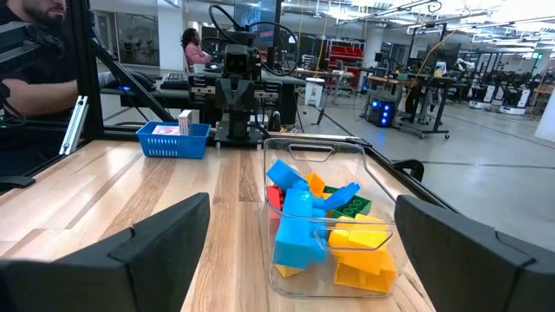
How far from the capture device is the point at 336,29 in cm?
448.2

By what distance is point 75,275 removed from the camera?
0.046 metres

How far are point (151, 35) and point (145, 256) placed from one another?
5.070m

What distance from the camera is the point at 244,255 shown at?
14.28 inches

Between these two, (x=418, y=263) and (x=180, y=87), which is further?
(x=180, y=87)

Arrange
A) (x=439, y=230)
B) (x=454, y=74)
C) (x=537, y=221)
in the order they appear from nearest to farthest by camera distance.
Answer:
1. (x=439, y=230)
2. (x=537, y=221)
3. (x=454, y=74)

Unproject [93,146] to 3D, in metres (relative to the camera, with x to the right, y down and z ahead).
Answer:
(-0.437, -0.024, 0.667)

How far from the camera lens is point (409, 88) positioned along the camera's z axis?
4.546 m

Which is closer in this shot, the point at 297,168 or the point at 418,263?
the point at 418,263

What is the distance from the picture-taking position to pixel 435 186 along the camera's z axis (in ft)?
9.284

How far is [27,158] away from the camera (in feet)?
2.088

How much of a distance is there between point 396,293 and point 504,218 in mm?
2720

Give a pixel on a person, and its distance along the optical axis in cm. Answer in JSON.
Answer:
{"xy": [45, 97], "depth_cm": 73.8}

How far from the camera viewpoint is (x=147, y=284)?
0.066 metres

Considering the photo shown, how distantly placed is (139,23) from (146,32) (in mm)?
147

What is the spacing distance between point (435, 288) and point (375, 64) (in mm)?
5118

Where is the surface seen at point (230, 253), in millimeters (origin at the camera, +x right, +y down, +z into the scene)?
(-60, 124, 362)

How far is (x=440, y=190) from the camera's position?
9.025 ft
